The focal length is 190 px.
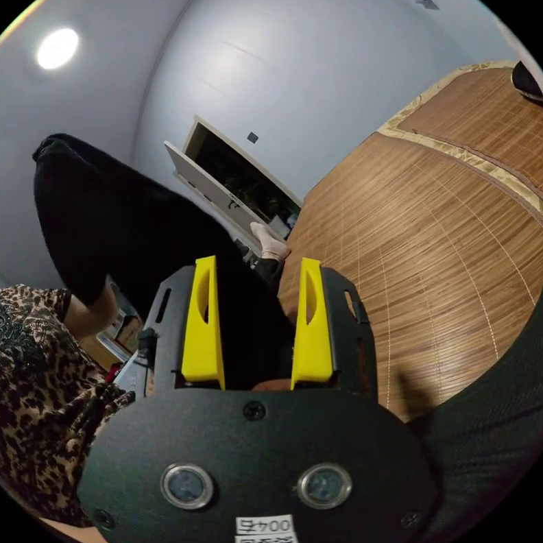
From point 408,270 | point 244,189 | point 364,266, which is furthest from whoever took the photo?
point 244,189

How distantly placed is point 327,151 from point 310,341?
7.648 ft

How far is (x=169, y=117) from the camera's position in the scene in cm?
209.8

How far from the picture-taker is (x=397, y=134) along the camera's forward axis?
0.726m

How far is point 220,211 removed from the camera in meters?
3.047

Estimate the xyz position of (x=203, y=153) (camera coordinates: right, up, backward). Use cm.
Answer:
(-124.5, 218.0, -300.0)

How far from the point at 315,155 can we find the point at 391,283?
2.142m

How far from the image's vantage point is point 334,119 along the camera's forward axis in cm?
156.8

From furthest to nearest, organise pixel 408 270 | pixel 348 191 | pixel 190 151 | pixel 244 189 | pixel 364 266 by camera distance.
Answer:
1. pixel 244 189
2. pixel 190 151
3. pixel 348 191
4. pixel 364 266
5. pixel 408 270

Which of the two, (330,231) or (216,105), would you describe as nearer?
(330,231)

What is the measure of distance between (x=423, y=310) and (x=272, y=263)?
673 millimetres

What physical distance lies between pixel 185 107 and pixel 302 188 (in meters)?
2.072

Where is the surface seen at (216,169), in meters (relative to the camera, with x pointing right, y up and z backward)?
(-1.037, 1.940, -3.234)

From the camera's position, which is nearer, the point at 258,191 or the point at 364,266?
the point at 364,266

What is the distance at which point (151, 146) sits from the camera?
101.54 inches

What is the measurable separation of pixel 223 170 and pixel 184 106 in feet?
4.693

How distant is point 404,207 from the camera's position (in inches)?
15.52

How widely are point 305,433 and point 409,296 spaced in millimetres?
295

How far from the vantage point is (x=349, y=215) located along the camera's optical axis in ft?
2.073

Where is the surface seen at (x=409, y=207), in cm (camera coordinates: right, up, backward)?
(33.2, 14.9, -37.3)

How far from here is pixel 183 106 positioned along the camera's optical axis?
1923mm

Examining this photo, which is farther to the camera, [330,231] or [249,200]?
[249,200]

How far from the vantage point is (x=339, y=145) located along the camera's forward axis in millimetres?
1745
